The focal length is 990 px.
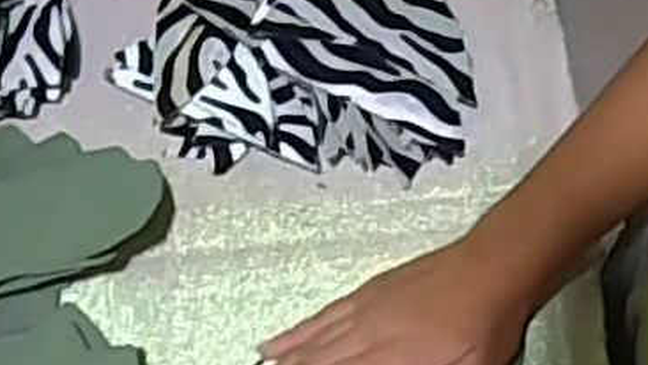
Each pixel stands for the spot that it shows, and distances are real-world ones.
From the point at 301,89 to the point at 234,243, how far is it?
0.09m

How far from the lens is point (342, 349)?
17.55 inches

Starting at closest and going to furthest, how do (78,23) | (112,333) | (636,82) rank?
(636,82) < (112,333) < (78,23)

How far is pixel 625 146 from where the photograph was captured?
0.43m

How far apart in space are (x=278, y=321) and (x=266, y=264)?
1.19 inches

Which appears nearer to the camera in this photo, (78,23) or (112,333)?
(112,333)

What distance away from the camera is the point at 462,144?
517 mm

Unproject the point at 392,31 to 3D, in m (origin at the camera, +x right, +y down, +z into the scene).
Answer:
(0.036, -0.080, 0.516)

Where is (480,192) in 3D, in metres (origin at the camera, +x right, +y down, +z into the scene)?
(0.083, 0.005, 0.517)

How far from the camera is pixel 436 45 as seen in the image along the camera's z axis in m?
0.52

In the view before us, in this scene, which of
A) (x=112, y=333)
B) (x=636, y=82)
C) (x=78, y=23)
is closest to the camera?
(x=636, y=82)

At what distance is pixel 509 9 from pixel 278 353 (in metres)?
0.23

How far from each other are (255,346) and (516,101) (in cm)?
18.7

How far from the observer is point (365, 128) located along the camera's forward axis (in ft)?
1.69

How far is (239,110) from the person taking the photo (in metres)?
0.51

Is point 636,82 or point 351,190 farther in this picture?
point 351,190

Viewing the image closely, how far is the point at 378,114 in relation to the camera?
514mm

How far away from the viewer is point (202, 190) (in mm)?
526

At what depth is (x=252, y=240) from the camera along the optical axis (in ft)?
1.70

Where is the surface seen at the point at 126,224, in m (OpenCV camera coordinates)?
(-0.100, 0.021, 0.512)

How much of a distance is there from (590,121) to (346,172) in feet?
0.46

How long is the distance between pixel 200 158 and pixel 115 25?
0.09m
